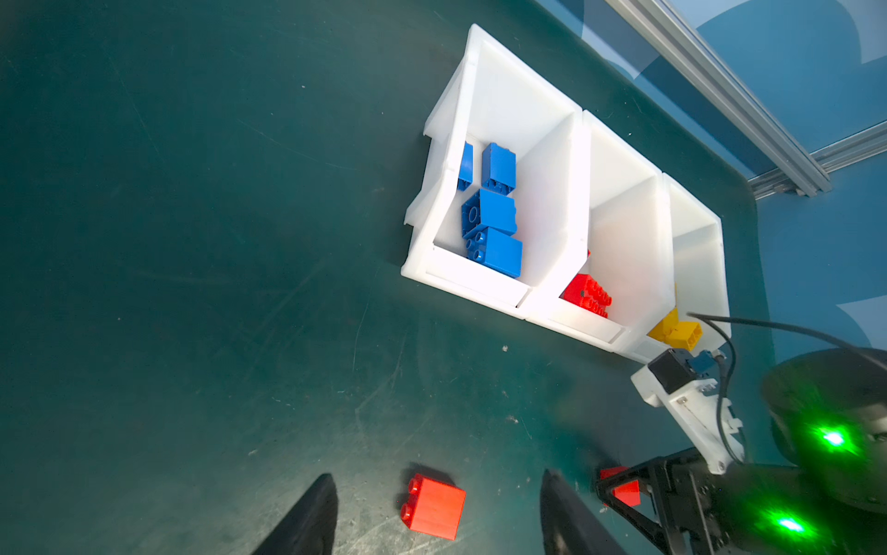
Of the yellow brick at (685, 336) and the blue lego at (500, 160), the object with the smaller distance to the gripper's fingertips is the blue lego.
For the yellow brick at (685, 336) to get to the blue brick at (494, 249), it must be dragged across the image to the left.
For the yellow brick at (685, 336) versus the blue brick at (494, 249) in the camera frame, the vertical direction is down.
